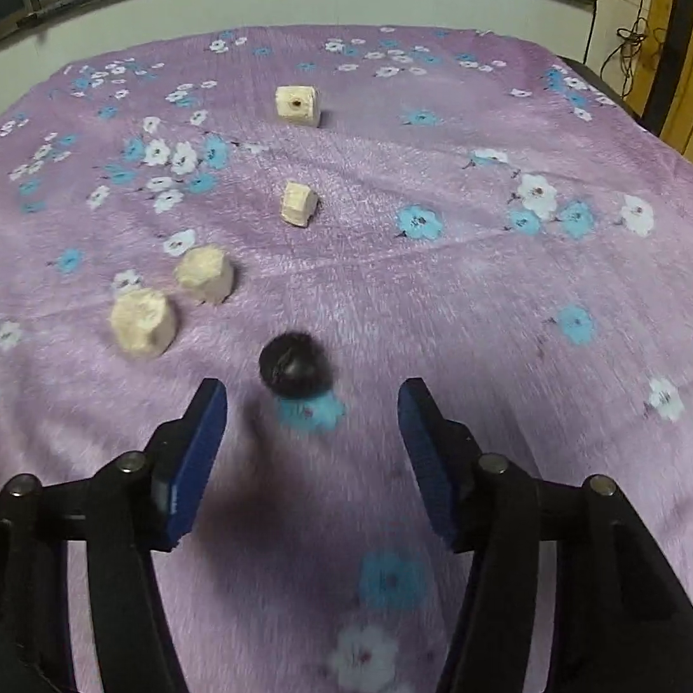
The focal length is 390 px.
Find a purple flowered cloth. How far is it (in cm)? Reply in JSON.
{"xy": [503, 241], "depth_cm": 17.8}
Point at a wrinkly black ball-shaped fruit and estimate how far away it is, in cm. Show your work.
Pixel: (295, 368)
Endpoints: (261, 377), (326, 356)
Size in pixels = √((326 − 261)² + (377 − 356)²) = 68 px
Actual size ≈ 2.3 cm
Distance = focal length × actual size / size in pixels = 390 × 2.3 / 68 = 13.2 cm
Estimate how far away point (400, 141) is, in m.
0.24
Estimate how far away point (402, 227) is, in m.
0.19
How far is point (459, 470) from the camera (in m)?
0.07
